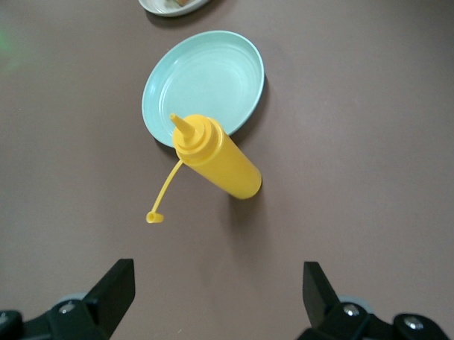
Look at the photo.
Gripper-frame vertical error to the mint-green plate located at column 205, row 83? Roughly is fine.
up: 15 cm
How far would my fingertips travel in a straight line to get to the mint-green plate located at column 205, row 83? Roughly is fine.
34 cm
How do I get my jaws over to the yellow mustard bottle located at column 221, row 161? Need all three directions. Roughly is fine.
left: 1 cm, up: 5 cm and forward: 11 cm
